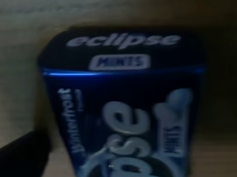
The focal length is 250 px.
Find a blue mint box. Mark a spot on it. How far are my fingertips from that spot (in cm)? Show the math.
Where the fingertips would meet: at (155, 132), depth ≈ 9.9 cm
Blue mint box: at (126, 115), depth ≈ 6.1 cm
Ahead = object depth − fingertip depth = 6.1 − 9.9 = -3.8 cm
Right of the fingertips ≈ -0.7 cm
Down from the fingertips ≈ -1.6 cm
Total distance = √(ahead² + right² + down²) = √((-3.8)² + (-0.7)² + (-1.6)²) = 4.2 cm
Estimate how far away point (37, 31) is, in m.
0.072
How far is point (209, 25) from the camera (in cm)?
7.3
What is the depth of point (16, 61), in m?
0.077
